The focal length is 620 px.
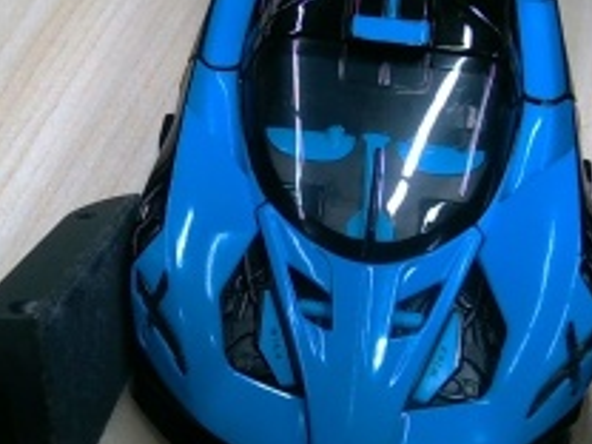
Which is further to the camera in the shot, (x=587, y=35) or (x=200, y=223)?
(x=587, y=35)

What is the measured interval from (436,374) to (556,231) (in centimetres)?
2.4

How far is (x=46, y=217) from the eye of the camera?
11.4cm

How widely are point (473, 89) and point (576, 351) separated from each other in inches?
1.43

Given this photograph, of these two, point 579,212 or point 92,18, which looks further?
point 92,18

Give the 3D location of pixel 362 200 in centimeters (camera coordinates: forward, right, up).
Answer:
(7.9, 0.9, 0.3)

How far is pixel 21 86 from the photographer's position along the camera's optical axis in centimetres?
12.8

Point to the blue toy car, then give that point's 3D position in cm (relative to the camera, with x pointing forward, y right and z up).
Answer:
(379, 194), at (7.9, 1.1, 0.4)

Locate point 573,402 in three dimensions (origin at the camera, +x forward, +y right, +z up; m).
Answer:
(0.075, 0.034, -0.022)

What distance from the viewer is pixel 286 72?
0.280 ft

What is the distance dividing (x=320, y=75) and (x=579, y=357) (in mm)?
49

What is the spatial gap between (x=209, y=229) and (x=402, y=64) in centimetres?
3.5

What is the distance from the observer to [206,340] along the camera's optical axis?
0.08 metres

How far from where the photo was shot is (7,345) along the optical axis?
0.06 m

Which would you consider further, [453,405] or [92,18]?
[92,18]

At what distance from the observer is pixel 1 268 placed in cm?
11.0

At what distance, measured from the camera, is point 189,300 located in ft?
0.25

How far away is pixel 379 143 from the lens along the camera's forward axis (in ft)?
0.27
